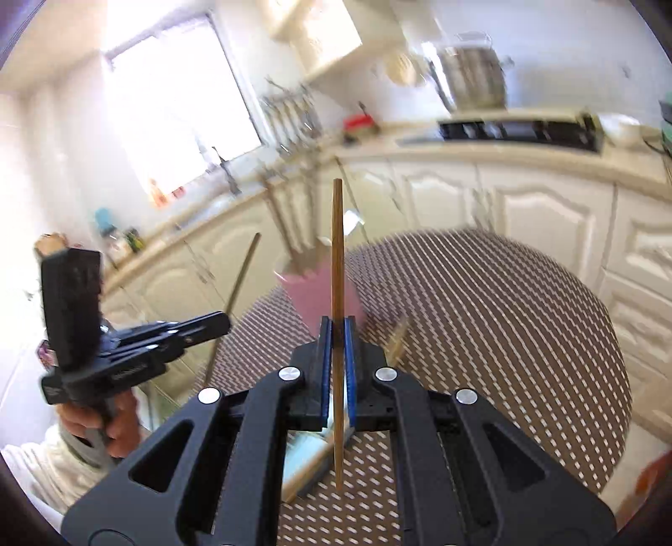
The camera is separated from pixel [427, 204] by 88.4 centimeters.
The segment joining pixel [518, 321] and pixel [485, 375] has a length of 7.8 centimeters.
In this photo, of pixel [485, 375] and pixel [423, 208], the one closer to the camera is pixel [485, 375].
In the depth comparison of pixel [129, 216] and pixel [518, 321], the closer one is pixel [518, 321].
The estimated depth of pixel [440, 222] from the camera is 86.8 centimeters.
